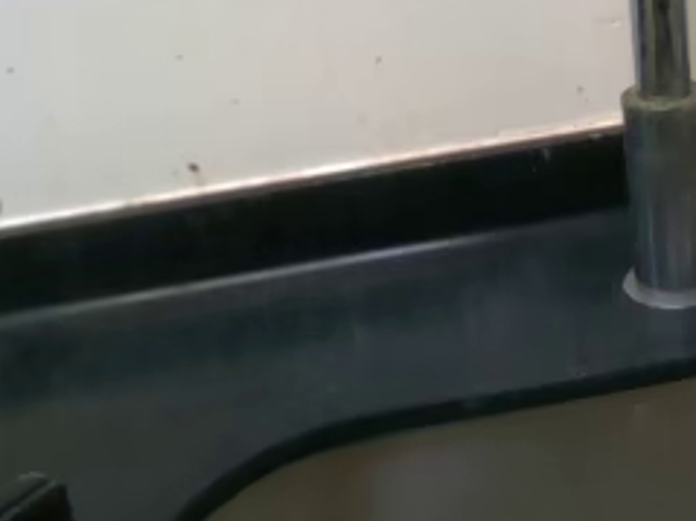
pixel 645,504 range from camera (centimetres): 41.8
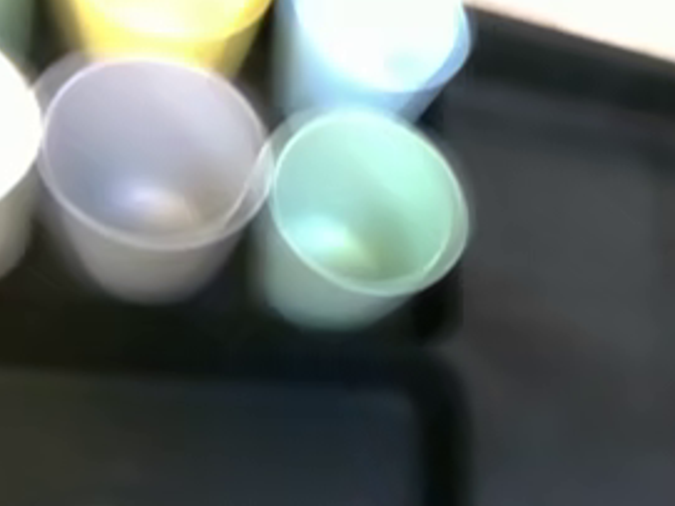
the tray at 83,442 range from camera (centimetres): 33.2
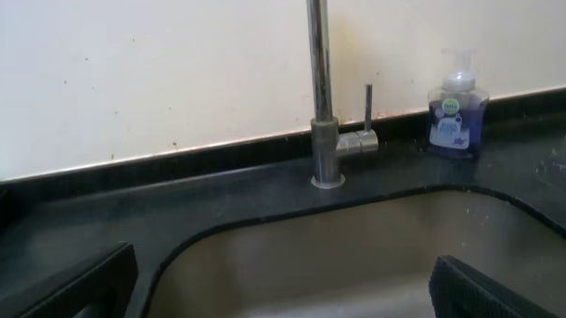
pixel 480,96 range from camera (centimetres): 45.1
